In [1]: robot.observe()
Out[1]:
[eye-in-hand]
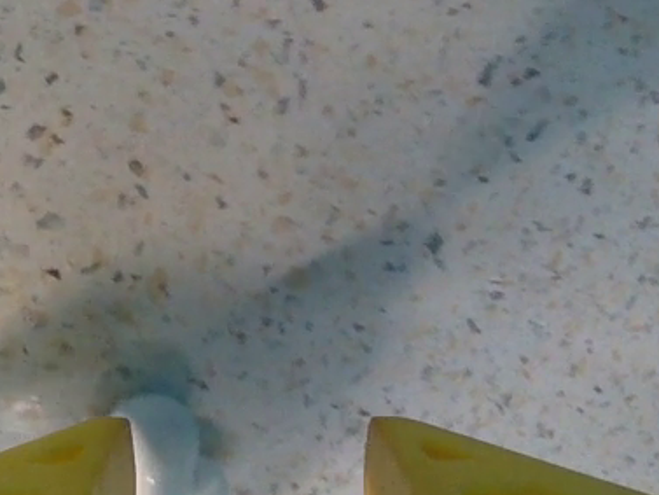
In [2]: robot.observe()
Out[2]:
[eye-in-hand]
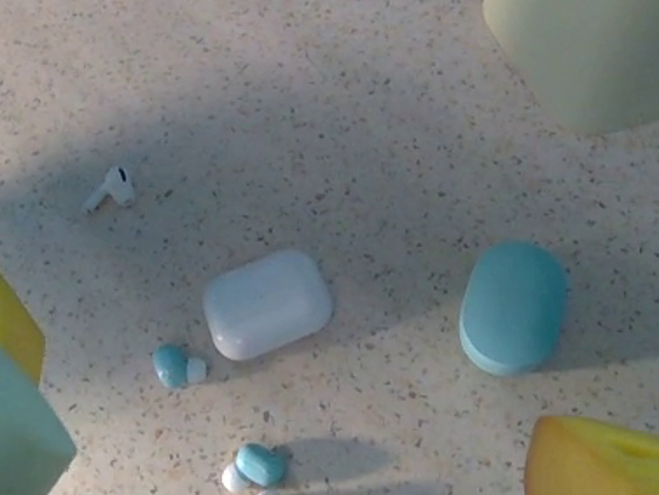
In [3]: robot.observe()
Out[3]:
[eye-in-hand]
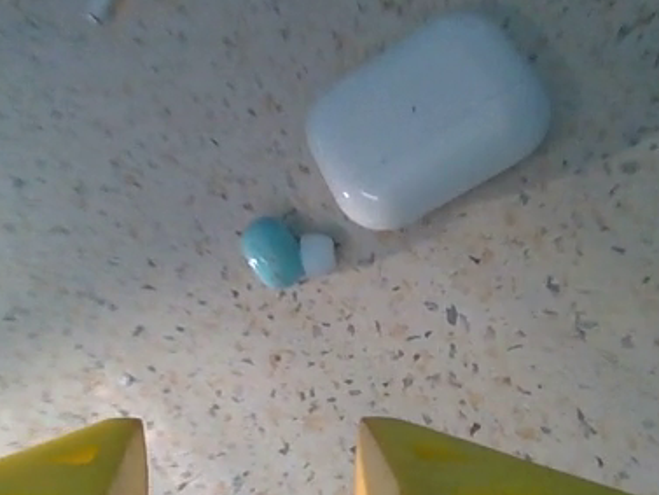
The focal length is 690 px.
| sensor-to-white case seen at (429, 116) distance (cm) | 17.6 |
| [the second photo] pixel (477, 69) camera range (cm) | 39.8 |
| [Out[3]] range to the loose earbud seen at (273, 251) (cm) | 19.1 |
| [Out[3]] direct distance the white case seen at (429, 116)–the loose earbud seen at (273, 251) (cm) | 5.5 |
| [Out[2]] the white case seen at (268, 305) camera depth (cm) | 32.4 |
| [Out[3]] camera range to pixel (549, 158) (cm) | 18.8 |
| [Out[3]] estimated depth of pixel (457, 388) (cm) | 18.9 |
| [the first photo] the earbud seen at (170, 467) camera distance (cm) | 11.2 |
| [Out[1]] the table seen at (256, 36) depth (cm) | 10.1 |
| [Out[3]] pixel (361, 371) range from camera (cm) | 19.6 |
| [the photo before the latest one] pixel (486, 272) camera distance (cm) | 31.9 |
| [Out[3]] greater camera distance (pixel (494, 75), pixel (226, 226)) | pixel (226, 226) |
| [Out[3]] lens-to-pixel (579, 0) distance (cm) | 18.9 |
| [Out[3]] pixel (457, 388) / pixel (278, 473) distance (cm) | 5.6 |
